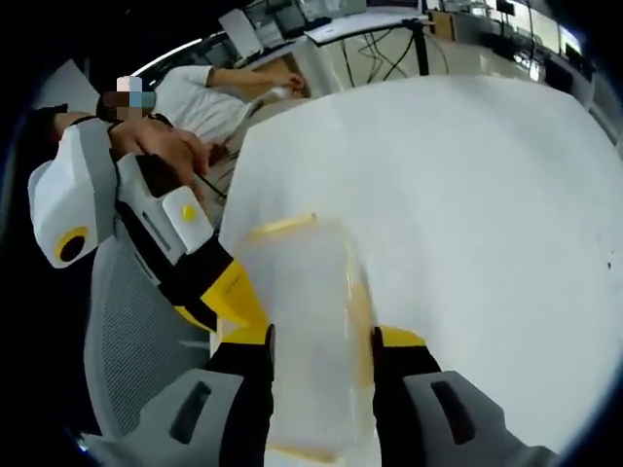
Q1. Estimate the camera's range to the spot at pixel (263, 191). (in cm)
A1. 30.0 centimeters.

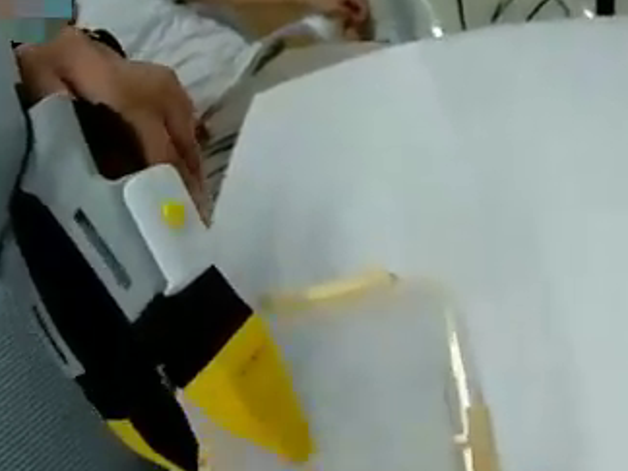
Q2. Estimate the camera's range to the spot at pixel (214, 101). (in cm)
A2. 75.9 centimeters.

